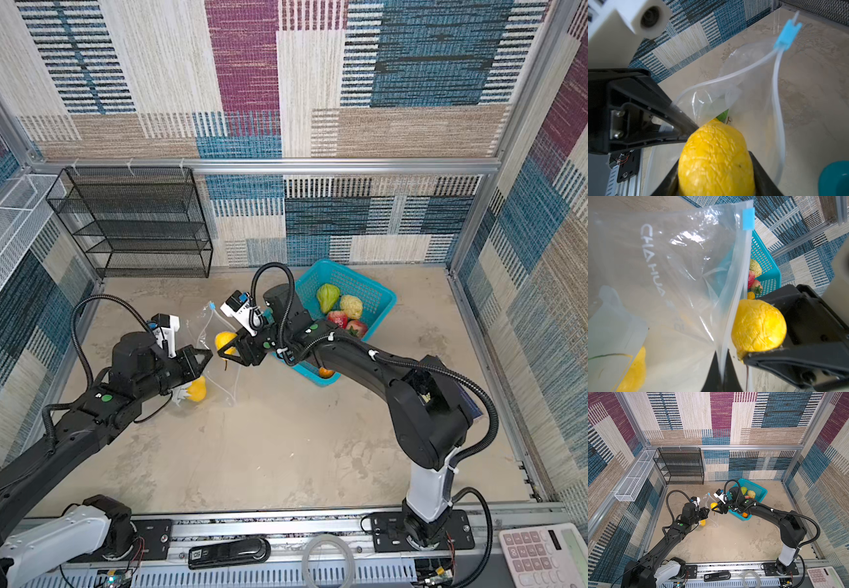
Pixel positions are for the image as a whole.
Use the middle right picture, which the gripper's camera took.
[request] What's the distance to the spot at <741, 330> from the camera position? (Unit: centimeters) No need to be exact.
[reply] Roughly 9cm
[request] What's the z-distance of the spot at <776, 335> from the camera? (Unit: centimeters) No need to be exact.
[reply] Roughly 9cm
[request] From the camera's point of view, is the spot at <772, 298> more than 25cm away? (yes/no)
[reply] No
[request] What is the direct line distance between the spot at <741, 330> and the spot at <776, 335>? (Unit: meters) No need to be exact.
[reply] Roughly 0.03m
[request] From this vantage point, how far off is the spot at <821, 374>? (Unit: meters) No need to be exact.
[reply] Roughly 0.09m
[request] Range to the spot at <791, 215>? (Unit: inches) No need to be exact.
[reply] Roughly 21in
